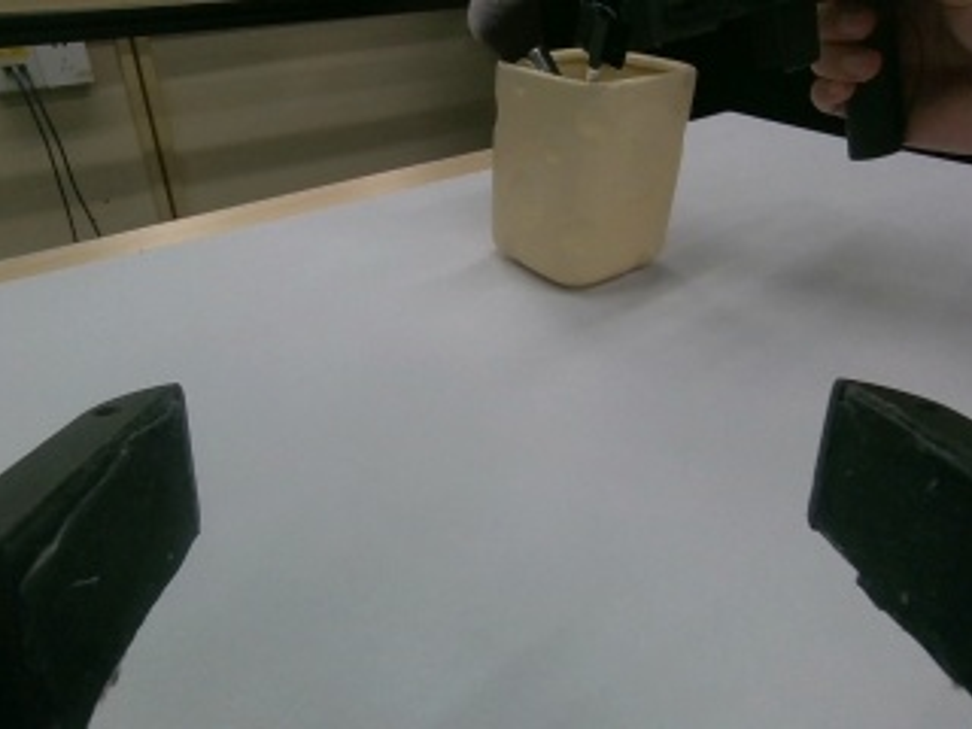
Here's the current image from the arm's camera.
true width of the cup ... 98 millimetres.
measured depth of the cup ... 315 millimetres.
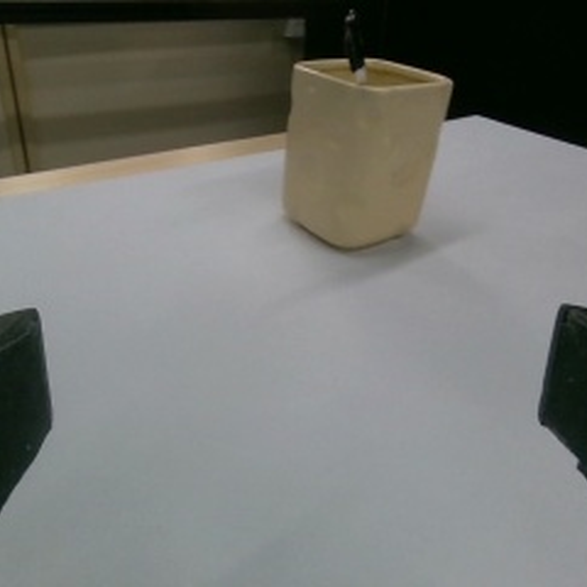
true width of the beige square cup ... 98 millimetres.
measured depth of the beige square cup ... 313 millimetres.
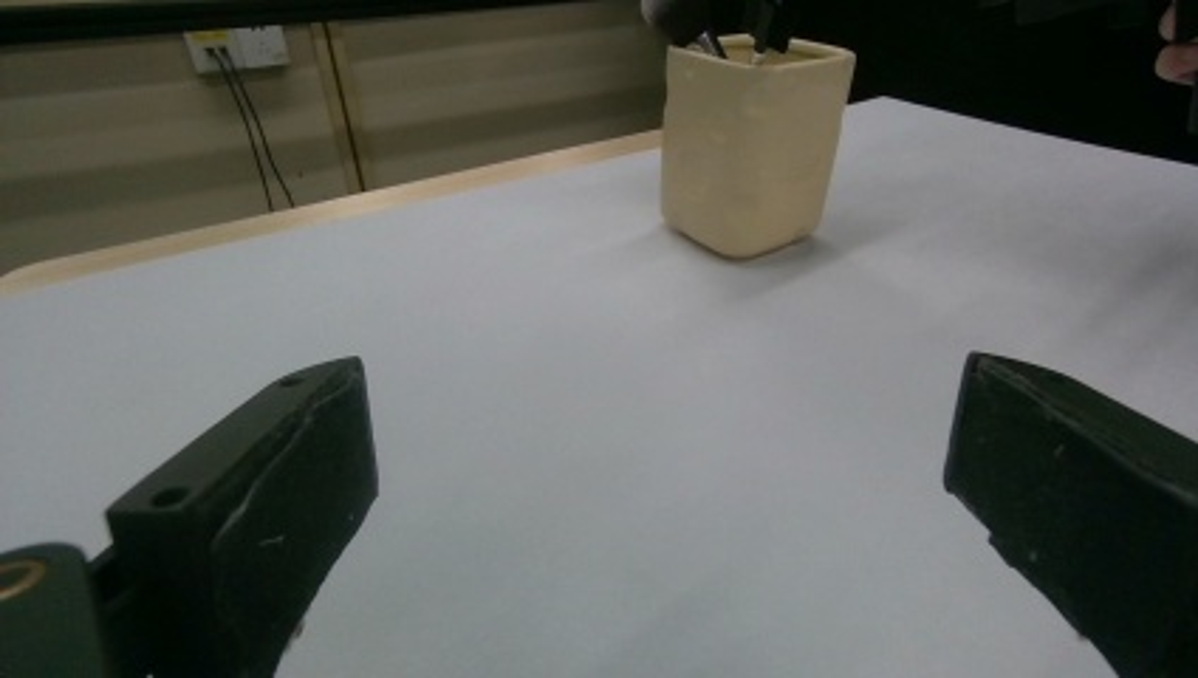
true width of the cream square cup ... 97 millimetres.
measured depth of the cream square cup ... 312 millimetres.
